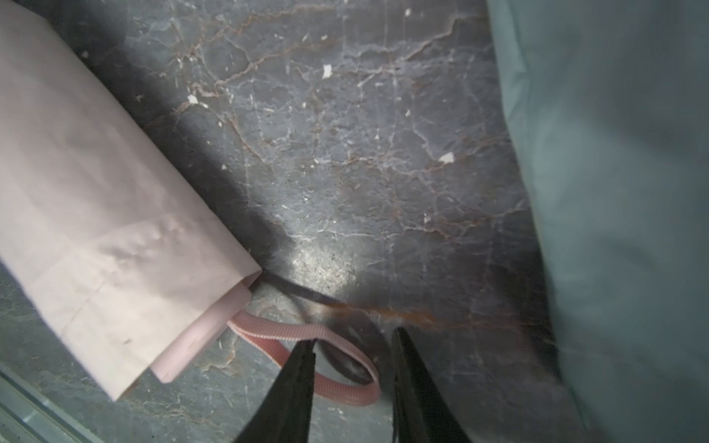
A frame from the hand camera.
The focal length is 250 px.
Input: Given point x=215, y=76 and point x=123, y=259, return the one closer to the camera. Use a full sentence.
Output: Comparing point x=215, y=76 with point x=123, y=259, the nearer to the camera is point x=123, y=259.
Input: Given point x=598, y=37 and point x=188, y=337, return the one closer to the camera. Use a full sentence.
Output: Comparing point x=598, y=37 with point x=188, y=337, the nearer to the camera is point x=598, y=37.
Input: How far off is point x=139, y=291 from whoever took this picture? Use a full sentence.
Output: The estimated depth of point x=139, y=291 from the camera is 0.083 meters.
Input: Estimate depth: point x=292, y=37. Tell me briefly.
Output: The scene depth at point x=292, y=37 is 0.096 meters.
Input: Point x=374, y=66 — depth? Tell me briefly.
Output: The picture puts point x=374, y=66 at a depth of 0.089 meters.
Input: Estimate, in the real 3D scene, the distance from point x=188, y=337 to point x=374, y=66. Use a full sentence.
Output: The real-world distance between point x=188, y=337 and point x=374, y=66 is approximately 0.110 meters.
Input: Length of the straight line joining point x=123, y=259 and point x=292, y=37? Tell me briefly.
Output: The Euclidean distance from point x=123, y=259 to point x=292, y=37 measures 0.096 meters.
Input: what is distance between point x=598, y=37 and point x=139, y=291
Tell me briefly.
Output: distance from point x=598, y=37 to point x=139, y=291 is roughly 0.133 meters
